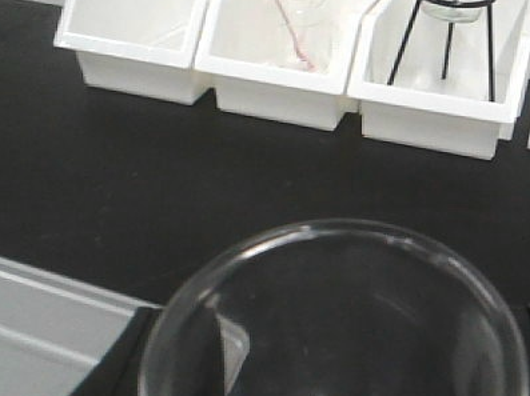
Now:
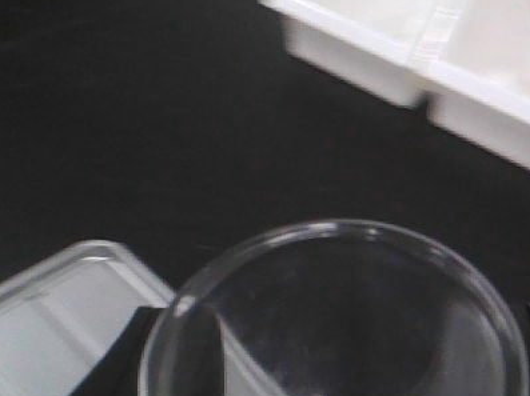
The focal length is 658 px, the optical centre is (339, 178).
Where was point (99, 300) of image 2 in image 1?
out of view
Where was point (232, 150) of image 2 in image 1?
[55, 163]
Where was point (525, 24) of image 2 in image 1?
[270, 20]
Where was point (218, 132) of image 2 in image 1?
[38, 154]
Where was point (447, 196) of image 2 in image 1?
[241, 155]
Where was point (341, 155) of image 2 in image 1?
[149, 147]
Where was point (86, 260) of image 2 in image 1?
out of view
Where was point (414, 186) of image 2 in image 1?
[213, 154]
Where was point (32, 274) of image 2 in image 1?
out of view
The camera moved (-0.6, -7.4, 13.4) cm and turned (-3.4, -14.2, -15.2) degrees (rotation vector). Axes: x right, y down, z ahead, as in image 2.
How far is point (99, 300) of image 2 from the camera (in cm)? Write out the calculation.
Same point in image 1: out of view, so can't triangulate
Depth ≈ 36.7 cm
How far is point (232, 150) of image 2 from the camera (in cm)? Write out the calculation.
Same point in image 1: (55, 163)
Lens distortion: small
Corrected for the turn = (55, 163) rotated by (3.4, 14.2, 15.2) degrees = (248, 78)
Parallax in y = 78 − 150 = -72 px
Pixels from centre = 78 − 178 = -100 px
Depth = (focal length × move down − pixels from centre × move ahead) / parallax = (658 × (-7.4) − (-100) × 13.4) / (-72) = (-4869.2 − (-1340)) / (-72) = -3529.2 / (-72) = 49.0 cm
